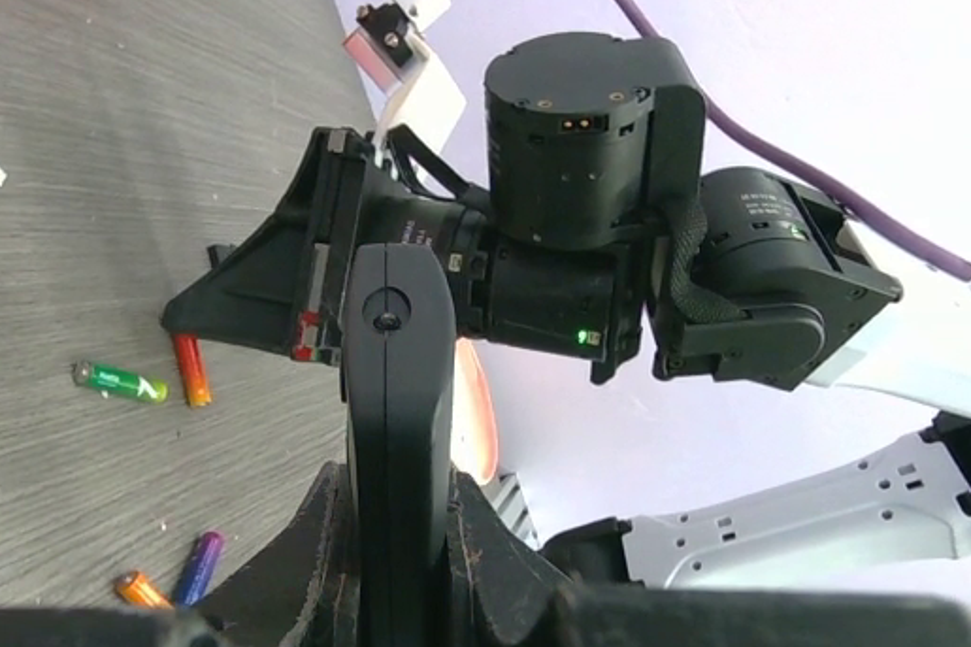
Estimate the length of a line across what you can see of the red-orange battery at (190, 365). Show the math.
Physical size ≈ 3.5 cm
Edge pixels: (183, 334), (201, 406)
Size in pixels = sqrt((201 - 183)^2 + (406 - 334)^2) = 74 px
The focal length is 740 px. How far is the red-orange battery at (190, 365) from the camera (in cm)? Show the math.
Distance from the camera = focal length * physical size / size in pixels = 740 * 3.5 / 74 = 35.0 cm
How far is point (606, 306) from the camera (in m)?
0.28
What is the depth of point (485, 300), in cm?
29.3
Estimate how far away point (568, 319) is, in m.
0.28
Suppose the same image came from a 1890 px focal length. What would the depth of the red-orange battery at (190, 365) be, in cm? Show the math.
Distance from the camera = focal length * physical size / size in pixels = 1890 * 3.5 / 74 = 89.4 cm
